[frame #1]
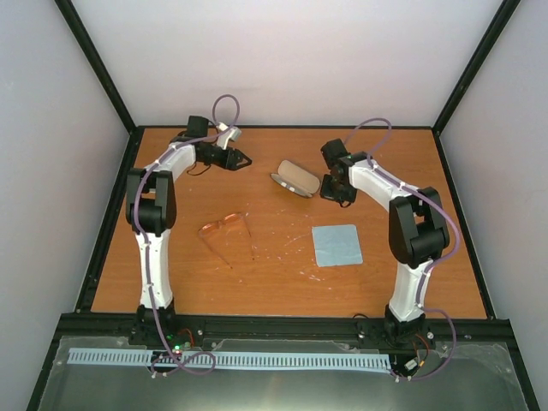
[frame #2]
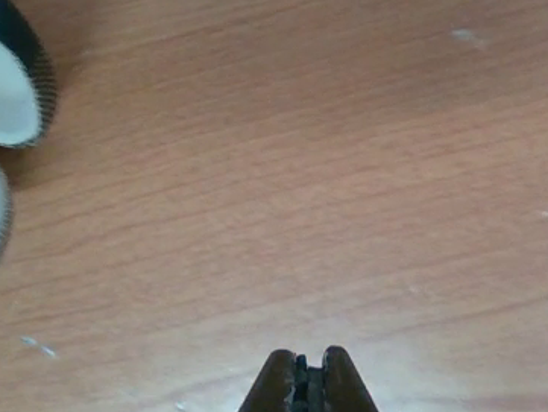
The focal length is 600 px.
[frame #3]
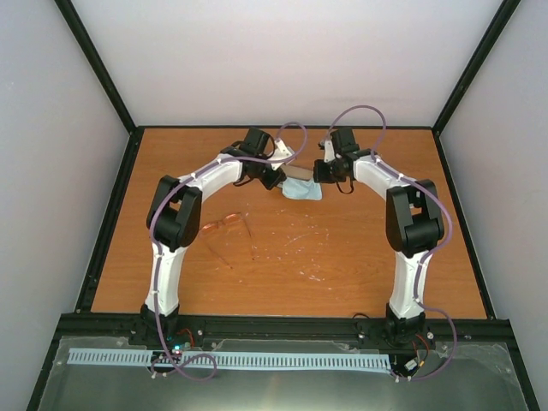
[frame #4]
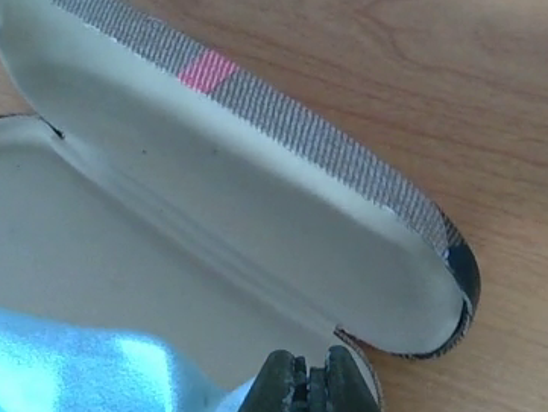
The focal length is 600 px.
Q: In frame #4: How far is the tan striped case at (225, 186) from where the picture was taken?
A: 7.0 in
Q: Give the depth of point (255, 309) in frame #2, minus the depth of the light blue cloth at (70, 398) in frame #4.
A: 1.0 in
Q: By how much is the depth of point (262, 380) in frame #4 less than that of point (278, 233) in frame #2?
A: 2.7 in
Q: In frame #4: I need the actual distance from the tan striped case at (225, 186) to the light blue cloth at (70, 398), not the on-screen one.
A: 2.9 in
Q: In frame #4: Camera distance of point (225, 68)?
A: 5.0 in
